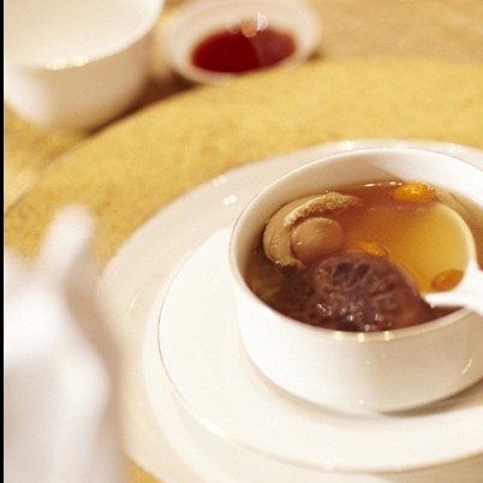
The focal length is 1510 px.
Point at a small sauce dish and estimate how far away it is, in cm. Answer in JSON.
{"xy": [239, 34], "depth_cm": 76.7}
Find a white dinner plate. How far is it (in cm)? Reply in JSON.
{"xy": [403, 433], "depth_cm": 46.8}
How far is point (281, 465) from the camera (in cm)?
47.1
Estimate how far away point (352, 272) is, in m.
0.48
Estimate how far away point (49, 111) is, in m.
0.68
